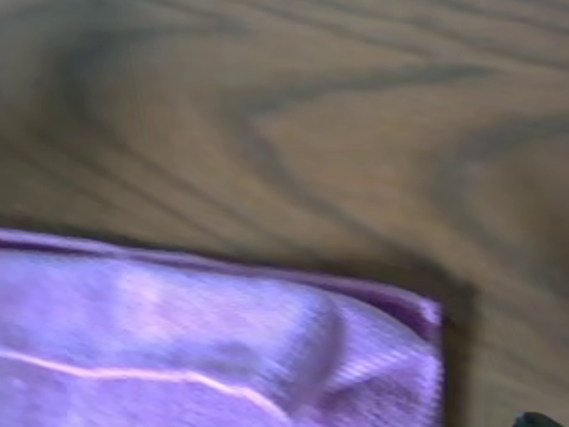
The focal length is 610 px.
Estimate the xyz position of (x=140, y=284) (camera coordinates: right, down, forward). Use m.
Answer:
(-0.059, 0.029, 0.242)

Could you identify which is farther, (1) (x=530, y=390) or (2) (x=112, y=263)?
(2) (x=112, y=263)

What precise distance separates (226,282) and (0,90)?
0.647ft

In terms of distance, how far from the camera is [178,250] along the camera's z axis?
0.254 meters

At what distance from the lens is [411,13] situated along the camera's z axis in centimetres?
24.4

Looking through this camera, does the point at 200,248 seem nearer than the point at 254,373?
No

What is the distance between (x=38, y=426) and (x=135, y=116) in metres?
0.147

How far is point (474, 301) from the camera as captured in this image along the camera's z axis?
0.669ft

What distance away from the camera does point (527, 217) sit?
206 mm

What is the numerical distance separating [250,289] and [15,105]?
0.622ft

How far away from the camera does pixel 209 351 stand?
216 mm

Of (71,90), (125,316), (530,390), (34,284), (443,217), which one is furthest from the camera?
(71,90)

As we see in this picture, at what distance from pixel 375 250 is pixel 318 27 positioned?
0.101 meters

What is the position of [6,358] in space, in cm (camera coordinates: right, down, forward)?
(-12.9, 6.7, 26.9)

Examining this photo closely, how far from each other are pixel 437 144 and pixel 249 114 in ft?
0.265

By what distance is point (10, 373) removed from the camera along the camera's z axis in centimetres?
26.6

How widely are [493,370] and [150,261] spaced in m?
0.139

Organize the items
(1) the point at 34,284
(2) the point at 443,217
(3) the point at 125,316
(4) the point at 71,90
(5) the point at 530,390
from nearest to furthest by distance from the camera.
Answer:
(5) the point at 530,390 → (2) the point at 443,217 → (3) the point at 125,316 → (1) the point at 34,284 → (4) the point at 71,90

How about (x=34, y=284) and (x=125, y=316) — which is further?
(x=34, y=284)

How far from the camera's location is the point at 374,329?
19.8cm

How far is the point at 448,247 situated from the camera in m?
0.213

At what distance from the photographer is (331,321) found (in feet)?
0.664

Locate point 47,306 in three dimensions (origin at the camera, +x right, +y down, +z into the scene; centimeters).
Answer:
(-10.7, 4.2, 26.4)
